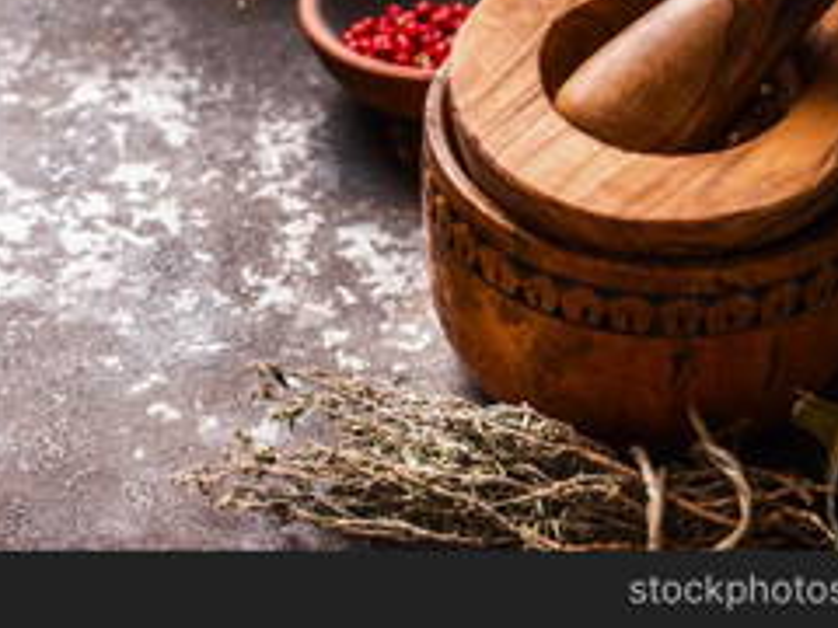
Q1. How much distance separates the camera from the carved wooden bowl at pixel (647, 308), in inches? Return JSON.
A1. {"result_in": 31.9}

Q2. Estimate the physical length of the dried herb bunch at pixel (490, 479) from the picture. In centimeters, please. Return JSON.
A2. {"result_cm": 16.2}

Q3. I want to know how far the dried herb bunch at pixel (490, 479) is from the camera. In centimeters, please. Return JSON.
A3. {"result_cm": 82.0}

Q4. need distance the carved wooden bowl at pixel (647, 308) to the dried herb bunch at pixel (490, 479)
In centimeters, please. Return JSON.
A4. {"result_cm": 5.8}

